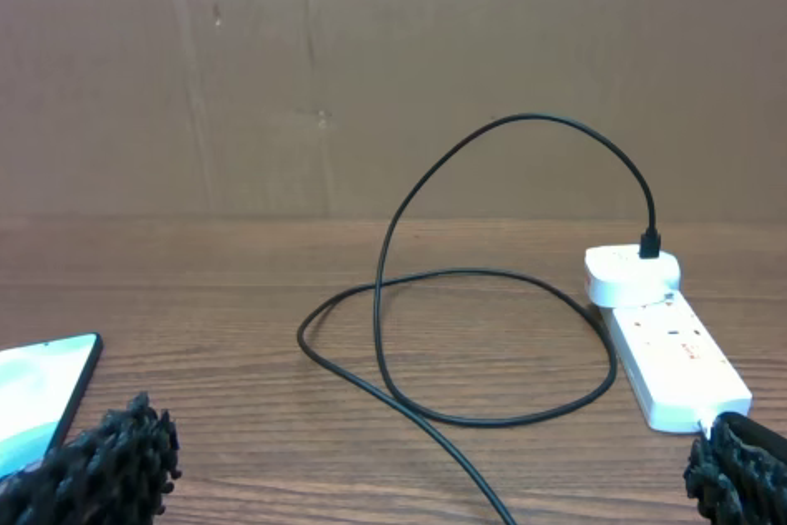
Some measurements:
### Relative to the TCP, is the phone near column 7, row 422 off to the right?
nope

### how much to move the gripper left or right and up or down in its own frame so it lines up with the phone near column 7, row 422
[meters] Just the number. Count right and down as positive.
-0.283, 0.177

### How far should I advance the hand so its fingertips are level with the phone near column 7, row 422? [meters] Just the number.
0.188

